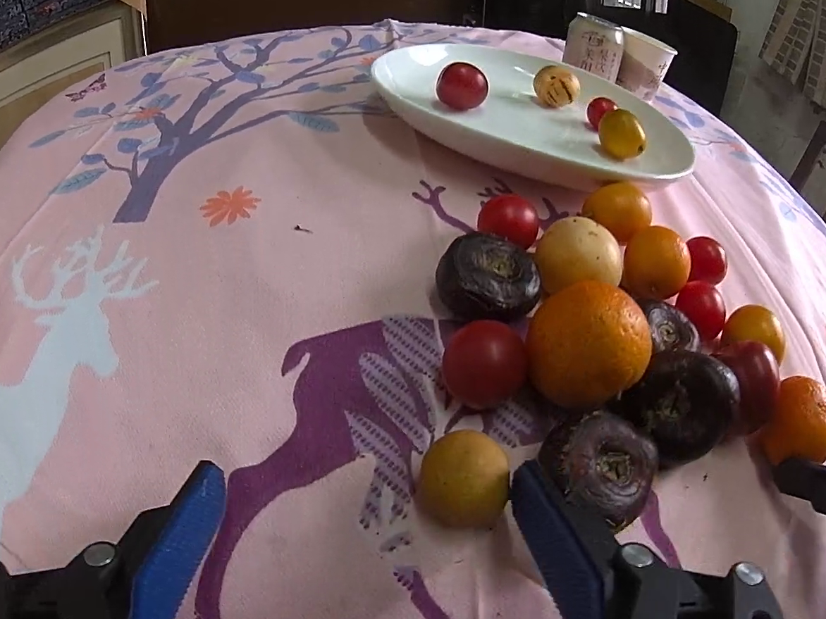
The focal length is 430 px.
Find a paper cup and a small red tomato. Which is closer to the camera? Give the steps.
Paper cup: pixel (648, 58), depth ≈ 30.8 cm
Small red tomato: pixel (484, 357), depth ≈ 13.6 cm
Comparison: 13.6 < 30.8
Closer: small red tomato
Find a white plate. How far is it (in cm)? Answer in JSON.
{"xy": [555, 160], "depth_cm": 19.2}
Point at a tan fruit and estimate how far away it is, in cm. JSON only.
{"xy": [578, 248], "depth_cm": 15.8}
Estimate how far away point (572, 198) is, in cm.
22.9
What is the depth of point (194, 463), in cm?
13.5
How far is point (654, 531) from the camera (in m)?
0.119
